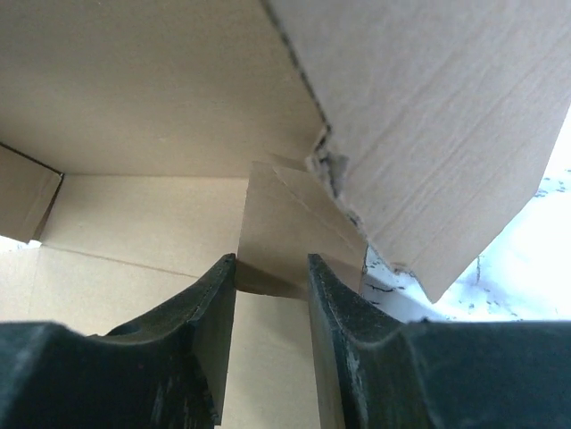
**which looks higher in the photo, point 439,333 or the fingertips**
the fingertips

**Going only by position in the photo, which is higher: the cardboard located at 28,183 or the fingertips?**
the cardboard located at 28,183

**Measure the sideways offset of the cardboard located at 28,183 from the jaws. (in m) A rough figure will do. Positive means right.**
-0.19

